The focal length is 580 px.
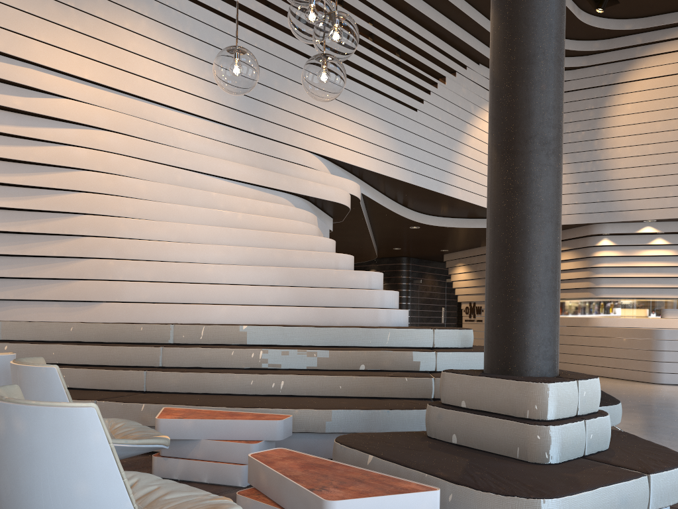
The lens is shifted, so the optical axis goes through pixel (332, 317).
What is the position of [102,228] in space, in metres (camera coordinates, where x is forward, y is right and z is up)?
(4.87, -1.91, 0.75)

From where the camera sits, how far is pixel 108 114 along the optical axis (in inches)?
193

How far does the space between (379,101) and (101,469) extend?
23.1 feet

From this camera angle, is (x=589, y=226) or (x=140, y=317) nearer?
(x=140, y=317)

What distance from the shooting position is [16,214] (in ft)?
15.4

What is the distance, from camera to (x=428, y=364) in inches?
187

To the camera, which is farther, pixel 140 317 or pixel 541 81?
pixel 140 317

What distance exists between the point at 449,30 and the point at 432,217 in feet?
10.3

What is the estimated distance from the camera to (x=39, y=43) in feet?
14.7

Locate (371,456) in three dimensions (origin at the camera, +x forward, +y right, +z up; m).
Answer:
(2.73, 0.18, -0.65)

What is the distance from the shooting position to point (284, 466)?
242 centimetres

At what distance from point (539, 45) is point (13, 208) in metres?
4.03

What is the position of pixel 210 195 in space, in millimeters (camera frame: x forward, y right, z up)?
(5534, -1157, 1154)

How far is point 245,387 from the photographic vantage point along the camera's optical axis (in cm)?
445

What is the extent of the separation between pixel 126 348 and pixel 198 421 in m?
1.55

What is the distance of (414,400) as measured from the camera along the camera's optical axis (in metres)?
4.39

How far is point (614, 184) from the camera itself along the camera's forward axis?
990 cm

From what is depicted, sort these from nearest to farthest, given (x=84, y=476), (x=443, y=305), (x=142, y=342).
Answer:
(x=84, y=476), (x=142, y=342), (x=443, y=305)

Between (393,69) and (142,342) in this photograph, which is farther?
(393,69)

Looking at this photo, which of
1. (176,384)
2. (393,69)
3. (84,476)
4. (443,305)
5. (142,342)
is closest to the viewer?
(84,476)

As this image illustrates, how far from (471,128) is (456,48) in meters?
1.23

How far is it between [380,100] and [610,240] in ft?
17.1

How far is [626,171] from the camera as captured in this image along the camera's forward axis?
9.82m
